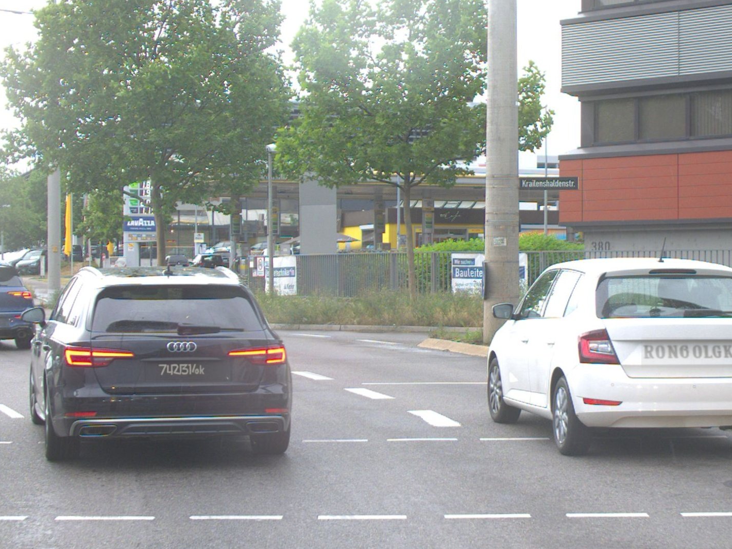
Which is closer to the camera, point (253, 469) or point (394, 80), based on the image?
point (253, 469)

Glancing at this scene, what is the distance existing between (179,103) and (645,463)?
31.8 m

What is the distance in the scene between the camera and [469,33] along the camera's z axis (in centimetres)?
3610

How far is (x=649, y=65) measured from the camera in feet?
164

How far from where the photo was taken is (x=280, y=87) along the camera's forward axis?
43.6m

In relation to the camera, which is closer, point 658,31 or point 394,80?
point 394,80

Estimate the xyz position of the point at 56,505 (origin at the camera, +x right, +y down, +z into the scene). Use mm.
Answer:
(-1905, 1416, 10908)

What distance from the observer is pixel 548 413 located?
13801mm

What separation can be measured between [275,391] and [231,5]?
34634mm

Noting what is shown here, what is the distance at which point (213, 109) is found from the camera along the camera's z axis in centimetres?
4470

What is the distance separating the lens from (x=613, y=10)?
2028 inches

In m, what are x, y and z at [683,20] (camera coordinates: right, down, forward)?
(8.88, -7.06, 49.19)

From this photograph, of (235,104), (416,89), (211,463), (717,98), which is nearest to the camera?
(211,463)

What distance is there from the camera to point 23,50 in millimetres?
45654

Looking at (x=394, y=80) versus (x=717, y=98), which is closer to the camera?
(x=394, y=80)

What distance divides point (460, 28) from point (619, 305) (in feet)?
80.3

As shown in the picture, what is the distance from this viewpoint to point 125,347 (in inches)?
462

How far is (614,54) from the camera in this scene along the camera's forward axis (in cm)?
5113

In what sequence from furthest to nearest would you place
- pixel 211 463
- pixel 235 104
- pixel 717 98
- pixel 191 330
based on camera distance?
pixel 717 98, pixel 235 104, pixel 211 463, pixel 191 330

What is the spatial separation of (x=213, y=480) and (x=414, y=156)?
2528 centimetres

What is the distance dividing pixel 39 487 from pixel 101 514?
107cm

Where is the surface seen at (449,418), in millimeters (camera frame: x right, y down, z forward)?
(760, 1294, 15970)

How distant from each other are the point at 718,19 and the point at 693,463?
37.6m
